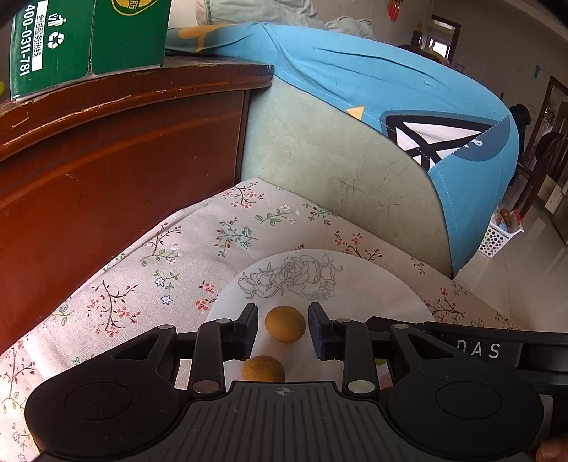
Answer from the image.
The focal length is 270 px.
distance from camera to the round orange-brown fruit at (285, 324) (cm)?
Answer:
Roughly 18.6 centimeters
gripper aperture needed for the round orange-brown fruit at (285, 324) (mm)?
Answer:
Roughly 28 millimeters
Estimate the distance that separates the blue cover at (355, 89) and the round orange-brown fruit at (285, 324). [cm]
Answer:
Roughly 23.4 centimeters
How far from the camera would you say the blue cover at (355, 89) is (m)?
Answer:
Roughly 0.231 meters
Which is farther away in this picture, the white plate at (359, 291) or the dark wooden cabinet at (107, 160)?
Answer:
The white plate
